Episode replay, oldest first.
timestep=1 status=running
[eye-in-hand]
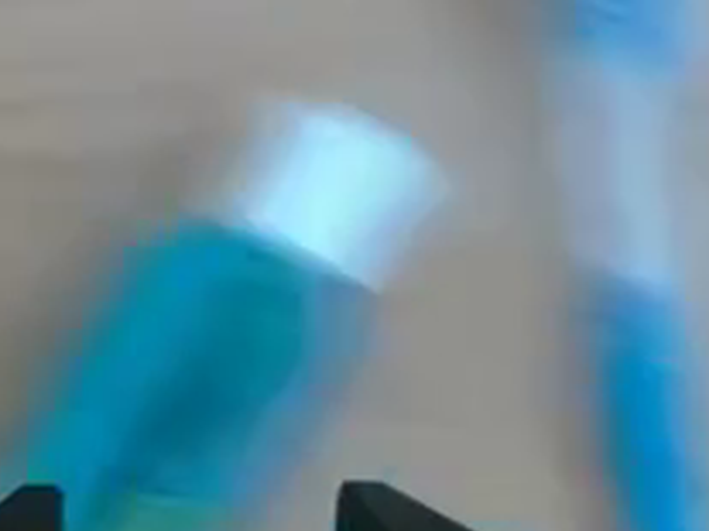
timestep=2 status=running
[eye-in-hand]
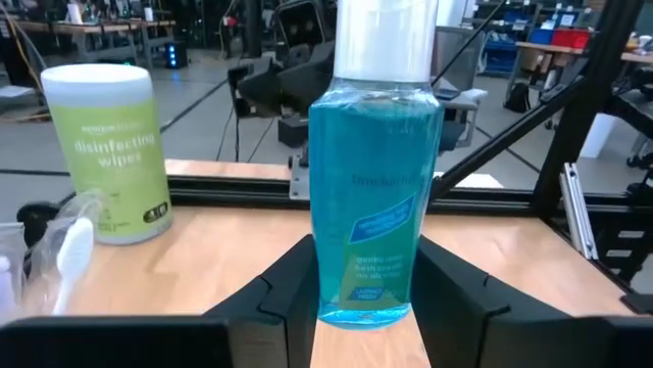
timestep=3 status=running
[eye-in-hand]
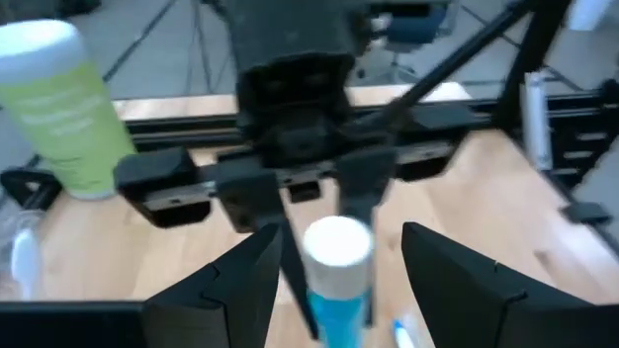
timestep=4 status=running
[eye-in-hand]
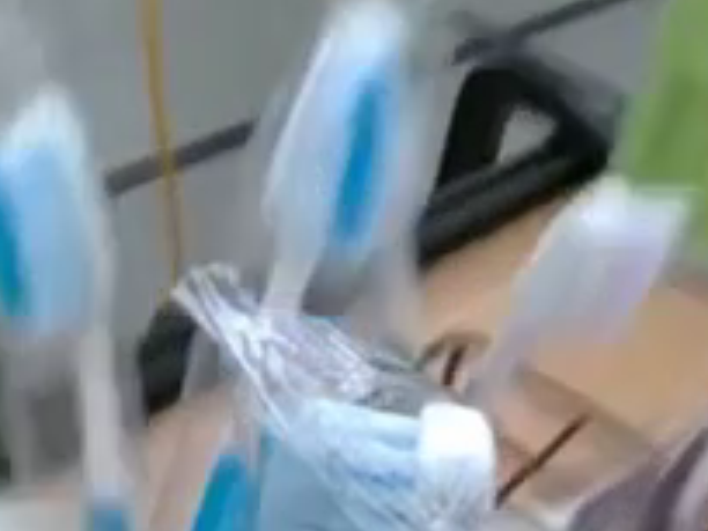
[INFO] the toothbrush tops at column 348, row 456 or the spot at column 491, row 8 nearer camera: The toothbrush tops at column 348, row 456
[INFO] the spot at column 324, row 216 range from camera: 0.133 m
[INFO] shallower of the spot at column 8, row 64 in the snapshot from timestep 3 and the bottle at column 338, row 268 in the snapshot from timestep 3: The bottle at column 338, row 268 in the snapshot from timestep 3
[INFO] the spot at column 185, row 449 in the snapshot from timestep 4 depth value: 0.345 m
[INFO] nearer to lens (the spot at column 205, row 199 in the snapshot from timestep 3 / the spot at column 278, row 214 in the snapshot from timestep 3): The spot at column 278, row 214 in the snapshot from timestep 3
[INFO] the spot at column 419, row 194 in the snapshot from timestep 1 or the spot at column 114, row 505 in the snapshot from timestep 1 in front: The spot at column 114, row 505 in the snapshot from timestep 1
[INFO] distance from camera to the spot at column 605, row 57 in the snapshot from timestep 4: 2.740 m
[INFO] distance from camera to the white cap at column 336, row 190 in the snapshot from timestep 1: 0.177 m
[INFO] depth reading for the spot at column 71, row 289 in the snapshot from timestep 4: 0.138 m
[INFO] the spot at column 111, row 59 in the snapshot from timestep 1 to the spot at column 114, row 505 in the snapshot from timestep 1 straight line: 0.065 m
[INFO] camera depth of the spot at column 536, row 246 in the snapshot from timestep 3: 0.371 m
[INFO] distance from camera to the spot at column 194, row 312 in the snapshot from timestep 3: 0.046 m
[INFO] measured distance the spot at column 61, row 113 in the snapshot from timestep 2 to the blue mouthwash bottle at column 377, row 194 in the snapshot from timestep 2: 0.399 m
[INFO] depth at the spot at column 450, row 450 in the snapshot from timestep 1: 0.195 m
